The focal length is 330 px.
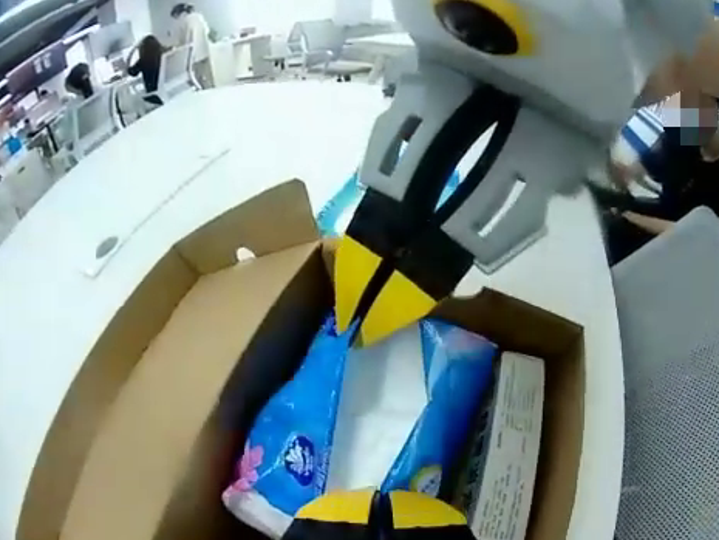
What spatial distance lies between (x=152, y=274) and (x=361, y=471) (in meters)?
0.228

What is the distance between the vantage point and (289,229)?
0.631ft

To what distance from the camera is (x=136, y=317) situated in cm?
21.8

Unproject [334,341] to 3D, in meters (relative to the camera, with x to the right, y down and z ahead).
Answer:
(-0.011, 0.032, 0.145)

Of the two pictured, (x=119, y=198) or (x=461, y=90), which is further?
(x=119, y=198)

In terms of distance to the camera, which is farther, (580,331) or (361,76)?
(361,76)

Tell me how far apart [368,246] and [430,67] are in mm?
77

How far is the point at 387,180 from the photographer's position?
0.402 feet

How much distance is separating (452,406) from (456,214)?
0.274 ft

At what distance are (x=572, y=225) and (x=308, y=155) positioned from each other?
0.372m

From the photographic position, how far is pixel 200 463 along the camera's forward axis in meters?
0.105

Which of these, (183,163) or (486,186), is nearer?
(486,186)

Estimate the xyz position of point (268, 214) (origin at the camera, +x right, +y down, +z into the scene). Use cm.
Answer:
(-5.6, -3.6, 19.6)

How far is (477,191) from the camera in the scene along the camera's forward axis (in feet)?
0.354

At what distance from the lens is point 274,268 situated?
7.20 inches

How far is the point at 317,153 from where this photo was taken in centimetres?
45.0

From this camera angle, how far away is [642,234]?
28.45 inches
